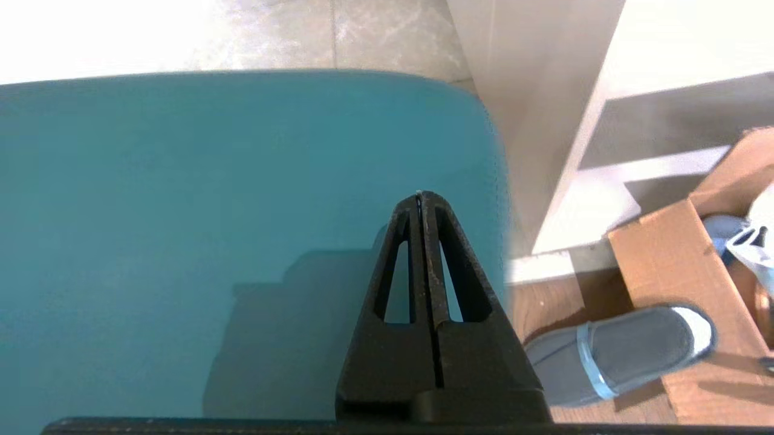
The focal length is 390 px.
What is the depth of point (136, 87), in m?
0.231
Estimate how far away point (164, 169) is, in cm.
20.5
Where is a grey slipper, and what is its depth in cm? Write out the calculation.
Pixel: (617, 356)
Endpoints: (614, 317), (632, 389)
Size in pixels = √((632 - 614)² + (389 - 317)²) = 74 px
Physical size ≈ 9.9 cm
Depth = focal length × physical size / size in pixels = 390 × 9.9 / 74 = 52.2 cm
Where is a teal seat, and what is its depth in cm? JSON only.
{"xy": [211, 212], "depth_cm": 19.1}
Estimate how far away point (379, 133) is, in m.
0.206
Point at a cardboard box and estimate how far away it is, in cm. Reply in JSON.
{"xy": [665, 260], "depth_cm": 56.6}
